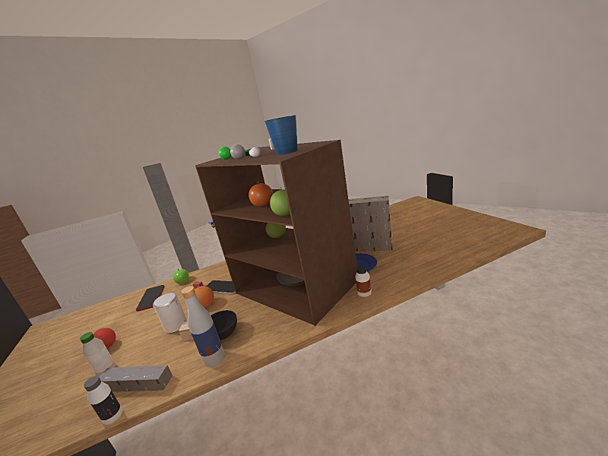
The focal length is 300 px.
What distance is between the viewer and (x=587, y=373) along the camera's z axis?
1.411 m

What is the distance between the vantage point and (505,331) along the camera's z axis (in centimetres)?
171.8

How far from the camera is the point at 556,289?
6.398 ft

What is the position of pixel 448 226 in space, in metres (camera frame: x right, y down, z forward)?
(0.632, -0.005, 1.298)

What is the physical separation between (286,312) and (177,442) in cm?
110.0

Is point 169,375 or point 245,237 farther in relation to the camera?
point 245,237

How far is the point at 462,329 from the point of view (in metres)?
1.790

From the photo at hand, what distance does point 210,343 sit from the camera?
777 millimetres

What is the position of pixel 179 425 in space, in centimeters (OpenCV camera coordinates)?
(-64.7, 102.7, 154.8)

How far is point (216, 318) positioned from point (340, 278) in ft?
1.359

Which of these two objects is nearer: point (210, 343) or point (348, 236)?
point (210, 343)

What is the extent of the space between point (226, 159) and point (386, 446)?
4.413 ft

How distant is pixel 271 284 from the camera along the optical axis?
1.117 meters

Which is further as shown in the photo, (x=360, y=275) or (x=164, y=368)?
(x=360, y=275)

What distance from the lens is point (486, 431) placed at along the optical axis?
4.147 ft

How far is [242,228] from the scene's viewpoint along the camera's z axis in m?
1.094

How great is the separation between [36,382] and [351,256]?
101.1 cm
